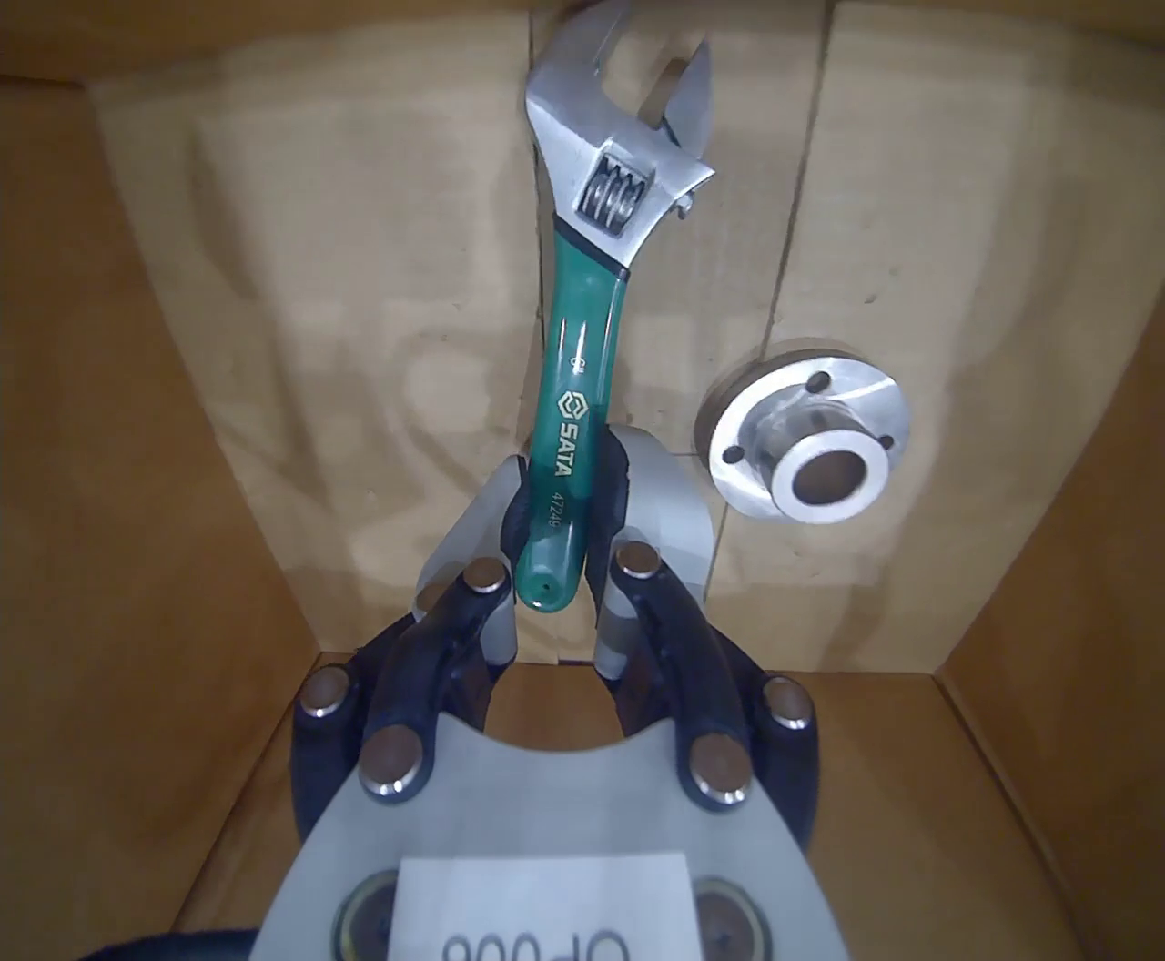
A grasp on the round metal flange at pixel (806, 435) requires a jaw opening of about 63mm.
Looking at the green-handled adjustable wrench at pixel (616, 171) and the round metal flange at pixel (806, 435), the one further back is the round metal flange.
